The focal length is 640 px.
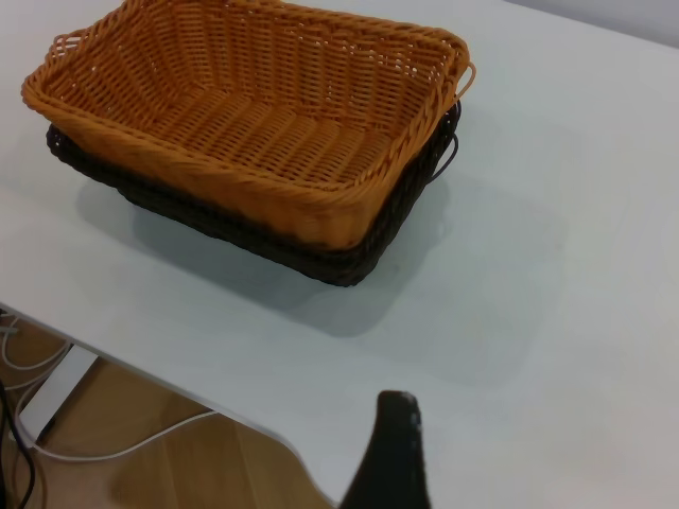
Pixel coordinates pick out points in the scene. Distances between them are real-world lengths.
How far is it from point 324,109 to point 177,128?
13.1 centimetres

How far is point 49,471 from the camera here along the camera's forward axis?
1.250 metres

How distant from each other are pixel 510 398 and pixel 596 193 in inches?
8.71

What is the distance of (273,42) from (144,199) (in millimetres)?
176

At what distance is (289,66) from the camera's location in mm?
563

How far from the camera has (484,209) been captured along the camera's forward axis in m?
0.583

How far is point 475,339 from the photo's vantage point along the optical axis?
513mm

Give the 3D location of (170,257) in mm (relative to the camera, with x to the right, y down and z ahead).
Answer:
(-142, -3, 563)

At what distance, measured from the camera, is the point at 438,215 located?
58.1 centimetres

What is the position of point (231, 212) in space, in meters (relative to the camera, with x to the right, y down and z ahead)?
(-0.075, -0.035, 0.474)

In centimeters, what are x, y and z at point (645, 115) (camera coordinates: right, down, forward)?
(30.7, -14.4, 64.3)

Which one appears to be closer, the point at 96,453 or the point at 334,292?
the point at 334,292

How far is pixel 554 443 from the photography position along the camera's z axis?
18.41 inches

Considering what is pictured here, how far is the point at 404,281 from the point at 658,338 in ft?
0.663

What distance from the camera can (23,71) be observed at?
2.283 feet

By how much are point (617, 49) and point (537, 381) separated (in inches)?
15.99

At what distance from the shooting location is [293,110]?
585mm

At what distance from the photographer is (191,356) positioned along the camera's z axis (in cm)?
51.0

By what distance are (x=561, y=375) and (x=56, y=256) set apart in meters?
0.430

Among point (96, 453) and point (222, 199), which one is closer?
point (222, 199)
